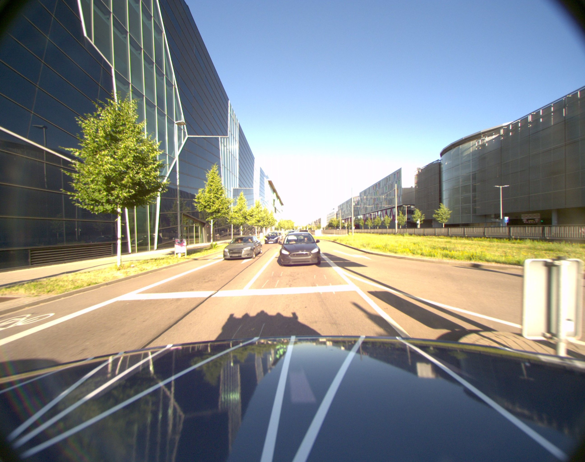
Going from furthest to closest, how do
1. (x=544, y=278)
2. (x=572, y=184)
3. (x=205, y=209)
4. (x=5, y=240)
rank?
(x=572, y=184) > (x=205, y=209) > (x=5, y=240) > (x=544, y=278)

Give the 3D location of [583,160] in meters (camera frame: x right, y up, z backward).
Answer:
(45.70, 11.44, -32.37)

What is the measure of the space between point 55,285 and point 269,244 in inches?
711

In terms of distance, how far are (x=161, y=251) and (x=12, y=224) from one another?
908 cm

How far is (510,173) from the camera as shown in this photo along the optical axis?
143 ft

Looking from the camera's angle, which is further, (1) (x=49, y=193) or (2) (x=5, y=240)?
(1) (x=49, y=193)

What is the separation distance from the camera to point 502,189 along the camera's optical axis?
148 ft

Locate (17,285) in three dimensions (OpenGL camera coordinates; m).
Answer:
(-9.25, -1.76, -6.87)

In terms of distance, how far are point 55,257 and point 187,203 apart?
1316 cm

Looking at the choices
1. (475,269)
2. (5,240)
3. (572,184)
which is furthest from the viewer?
(572,184)

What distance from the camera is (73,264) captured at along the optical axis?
10960 mm

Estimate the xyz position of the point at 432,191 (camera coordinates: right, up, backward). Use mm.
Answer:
(46517, 14118, -68771)

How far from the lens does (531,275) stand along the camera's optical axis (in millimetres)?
6747

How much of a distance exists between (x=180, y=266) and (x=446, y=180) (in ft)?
245

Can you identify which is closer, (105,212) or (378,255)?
(105,212)

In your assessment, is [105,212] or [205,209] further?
[205,209]

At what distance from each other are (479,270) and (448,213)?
171ft

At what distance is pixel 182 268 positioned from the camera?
423 inches

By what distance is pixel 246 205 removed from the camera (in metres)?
28.2

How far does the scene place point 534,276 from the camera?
6.71m

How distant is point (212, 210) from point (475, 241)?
2419cm

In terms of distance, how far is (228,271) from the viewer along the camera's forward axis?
29.5ft

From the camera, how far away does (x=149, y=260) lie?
12086 millimetres
